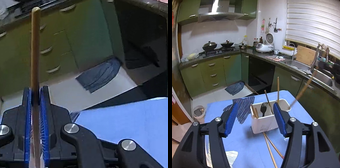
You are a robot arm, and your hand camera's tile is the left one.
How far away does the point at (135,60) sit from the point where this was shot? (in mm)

1424 millimeters

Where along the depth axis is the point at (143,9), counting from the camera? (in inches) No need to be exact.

38 inches

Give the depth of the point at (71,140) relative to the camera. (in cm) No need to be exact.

8 centimeters

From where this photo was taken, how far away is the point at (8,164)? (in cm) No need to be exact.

7 centimeters

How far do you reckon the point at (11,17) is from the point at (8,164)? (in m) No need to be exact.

1.67 meters

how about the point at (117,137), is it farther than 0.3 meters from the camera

Yes

